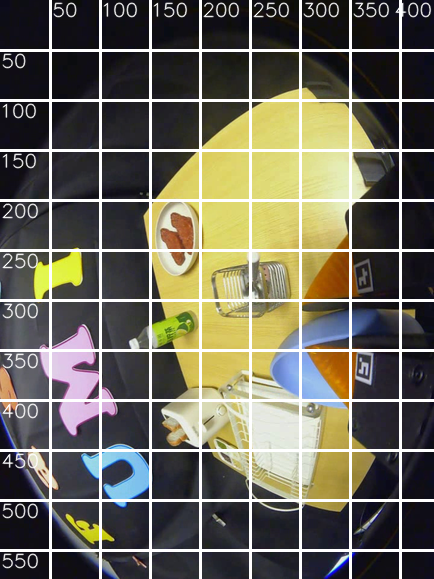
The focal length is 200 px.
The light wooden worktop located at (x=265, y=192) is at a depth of 30.1 cm.
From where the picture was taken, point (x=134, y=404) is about 56.4 cm away.
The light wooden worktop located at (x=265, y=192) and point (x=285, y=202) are 4.6 cm apart.
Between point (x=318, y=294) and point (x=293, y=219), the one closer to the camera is point (x=318, y=294).
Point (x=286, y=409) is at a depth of 24.9 cm.
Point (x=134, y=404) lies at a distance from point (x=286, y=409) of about 60.8 cm.
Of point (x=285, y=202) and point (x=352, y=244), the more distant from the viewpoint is point (x=285, y=202).
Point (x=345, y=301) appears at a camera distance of 7.9 cm.
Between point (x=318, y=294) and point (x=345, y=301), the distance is 3.2 cm.
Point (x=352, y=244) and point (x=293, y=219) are 23.8 cm apart.
